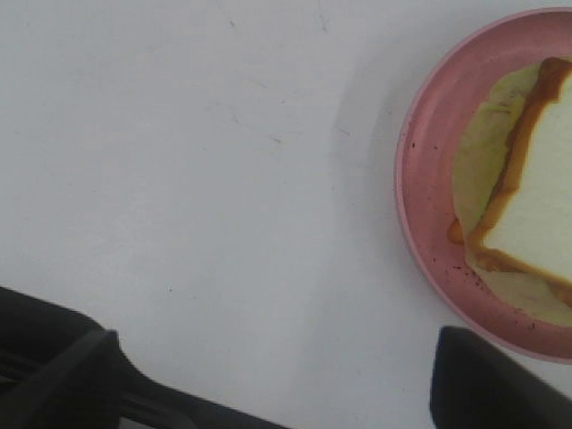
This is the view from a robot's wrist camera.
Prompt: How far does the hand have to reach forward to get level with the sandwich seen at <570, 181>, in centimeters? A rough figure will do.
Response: 18 cm

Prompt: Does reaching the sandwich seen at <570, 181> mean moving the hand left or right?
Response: Right

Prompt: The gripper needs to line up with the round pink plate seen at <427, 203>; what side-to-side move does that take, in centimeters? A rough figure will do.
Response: Right 10 cm

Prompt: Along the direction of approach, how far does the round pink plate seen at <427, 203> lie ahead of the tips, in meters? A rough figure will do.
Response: 0.22 m

